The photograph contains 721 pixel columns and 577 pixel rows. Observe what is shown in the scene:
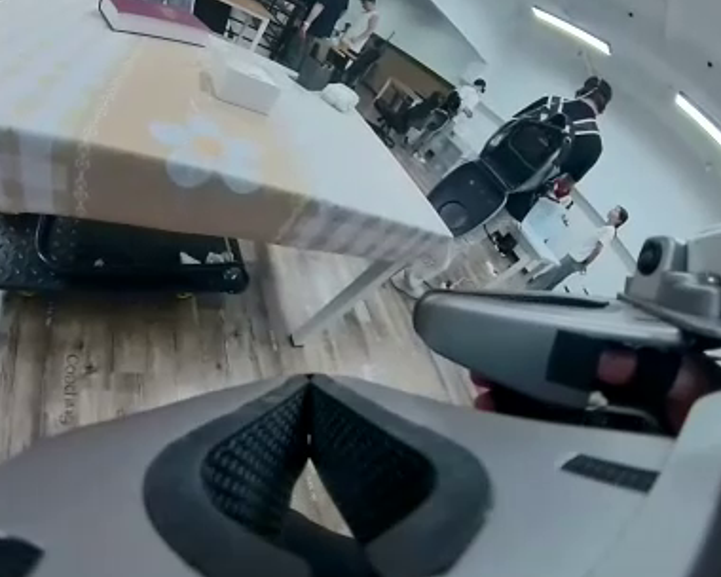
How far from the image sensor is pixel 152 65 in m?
0.351

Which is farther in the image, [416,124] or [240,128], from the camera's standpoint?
[416,124]

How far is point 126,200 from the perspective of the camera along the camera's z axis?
0.932ft

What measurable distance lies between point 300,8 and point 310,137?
4.014 m

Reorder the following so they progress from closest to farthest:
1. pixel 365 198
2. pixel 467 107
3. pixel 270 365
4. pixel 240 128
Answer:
pixel 240 128
pixel 365 198
pixel 270 365
pixel 467 107

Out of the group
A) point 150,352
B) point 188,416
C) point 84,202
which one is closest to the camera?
point 188,416

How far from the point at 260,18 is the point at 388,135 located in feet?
8.659

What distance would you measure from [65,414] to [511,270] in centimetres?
234.7

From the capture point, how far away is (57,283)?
517mm

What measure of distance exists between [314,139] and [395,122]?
402.1 cm

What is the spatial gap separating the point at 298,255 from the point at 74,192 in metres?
1.263

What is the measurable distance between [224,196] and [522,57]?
19.043 ft

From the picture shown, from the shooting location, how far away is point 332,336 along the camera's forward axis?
4.442 feet

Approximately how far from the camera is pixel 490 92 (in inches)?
164.73

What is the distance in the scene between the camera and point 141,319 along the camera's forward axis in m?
0.795

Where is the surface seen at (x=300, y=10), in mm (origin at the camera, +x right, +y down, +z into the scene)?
(-655, -3683, 2690)

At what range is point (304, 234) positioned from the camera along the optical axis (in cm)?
50.5

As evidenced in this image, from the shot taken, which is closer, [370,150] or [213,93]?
[213,93]

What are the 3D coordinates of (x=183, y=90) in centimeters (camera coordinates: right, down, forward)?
(-30.6, -34.7, 36.7)

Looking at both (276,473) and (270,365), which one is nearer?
(276,473)

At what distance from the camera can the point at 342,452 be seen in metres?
0.094

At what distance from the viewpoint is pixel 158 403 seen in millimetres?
721

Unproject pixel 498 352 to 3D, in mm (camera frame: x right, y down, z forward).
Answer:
(49, 23, 101)
